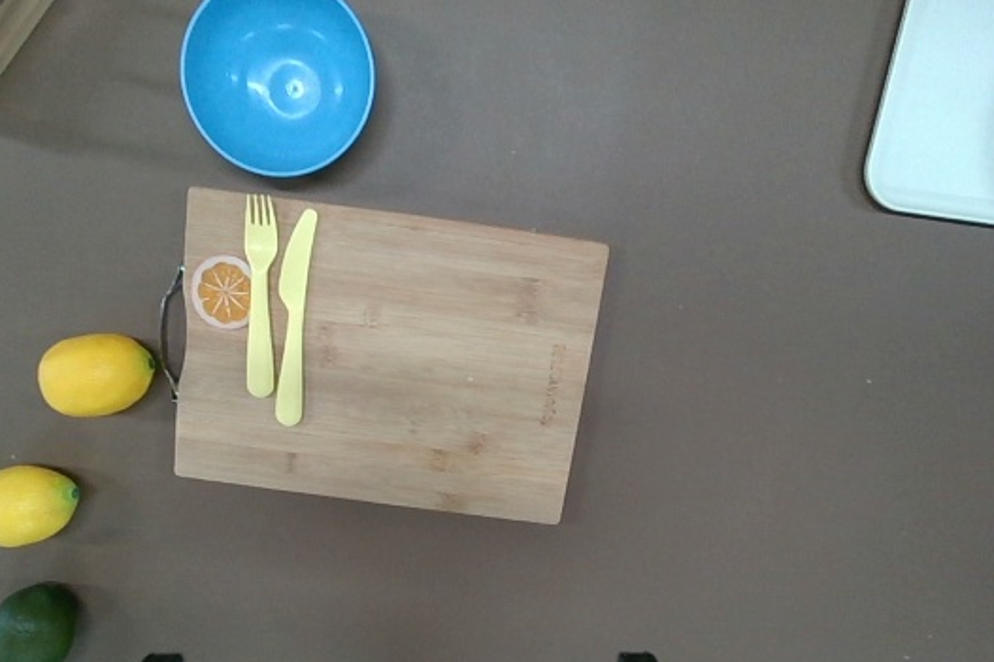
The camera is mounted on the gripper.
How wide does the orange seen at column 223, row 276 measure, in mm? 47 mm
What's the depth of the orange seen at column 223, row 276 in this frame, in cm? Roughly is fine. 57 cm
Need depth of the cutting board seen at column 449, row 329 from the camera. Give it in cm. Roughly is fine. 59 cm
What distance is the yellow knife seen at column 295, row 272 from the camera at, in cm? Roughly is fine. 57 cm
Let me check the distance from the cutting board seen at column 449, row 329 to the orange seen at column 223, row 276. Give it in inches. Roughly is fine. 7 in
